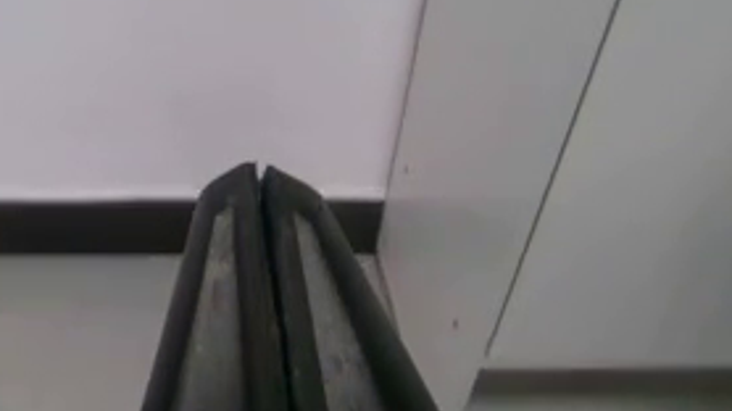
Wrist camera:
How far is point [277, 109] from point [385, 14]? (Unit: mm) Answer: 104
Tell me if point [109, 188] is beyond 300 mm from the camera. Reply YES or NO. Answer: YES
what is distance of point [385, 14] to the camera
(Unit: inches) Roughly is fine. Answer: 25
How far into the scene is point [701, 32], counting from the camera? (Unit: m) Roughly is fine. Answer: 0.42
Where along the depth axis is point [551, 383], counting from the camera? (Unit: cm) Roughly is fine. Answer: 68
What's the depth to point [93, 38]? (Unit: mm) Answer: 580
